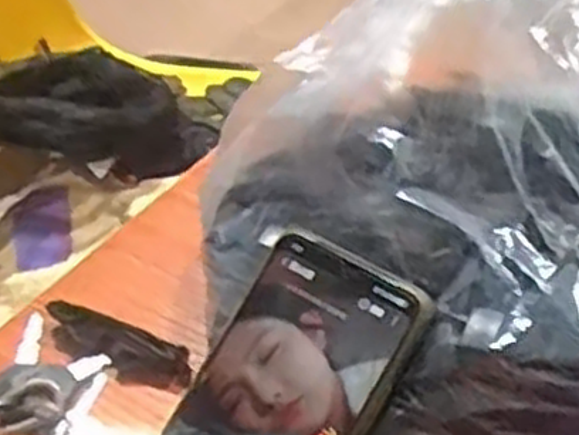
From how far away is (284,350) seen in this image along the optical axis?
401 mm

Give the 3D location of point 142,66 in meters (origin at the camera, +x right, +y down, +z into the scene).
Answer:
(-0.175, -0.181, 1.241)

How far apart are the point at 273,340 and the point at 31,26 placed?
0.998 metres

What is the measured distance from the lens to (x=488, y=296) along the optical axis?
1.228 ft

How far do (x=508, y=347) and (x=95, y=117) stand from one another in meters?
0.686

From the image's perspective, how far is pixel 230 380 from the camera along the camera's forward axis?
0.407 meters

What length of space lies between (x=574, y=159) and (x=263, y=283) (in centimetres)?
14.0

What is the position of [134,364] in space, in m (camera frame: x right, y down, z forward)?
(-0.075, 0.072, 0.487)

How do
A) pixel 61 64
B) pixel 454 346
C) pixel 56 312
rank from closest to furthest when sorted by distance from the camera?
pixel 454 346, pixel 56 312, pixel 61 64

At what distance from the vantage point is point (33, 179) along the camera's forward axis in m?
0.959

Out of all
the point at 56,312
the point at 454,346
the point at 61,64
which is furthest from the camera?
the point at 61,64

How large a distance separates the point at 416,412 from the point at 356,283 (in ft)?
0.187

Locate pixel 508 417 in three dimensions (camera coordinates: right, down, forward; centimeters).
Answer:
(8.5, 7.8, 37.4)

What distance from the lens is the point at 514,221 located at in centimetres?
40.2

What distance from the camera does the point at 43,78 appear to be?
40.84 inches

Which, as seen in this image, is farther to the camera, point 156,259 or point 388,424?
point 156,259

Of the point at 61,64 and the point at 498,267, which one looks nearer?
the point at 498,267

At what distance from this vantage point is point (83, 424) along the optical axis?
0.471m

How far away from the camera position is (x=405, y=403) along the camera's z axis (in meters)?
0.377

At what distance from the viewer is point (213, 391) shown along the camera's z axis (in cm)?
41.0

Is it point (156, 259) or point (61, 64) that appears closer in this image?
point (156, 259)

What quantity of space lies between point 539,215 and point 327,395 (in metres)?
0.114

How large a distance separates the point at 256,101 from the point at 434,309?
5.47 inches
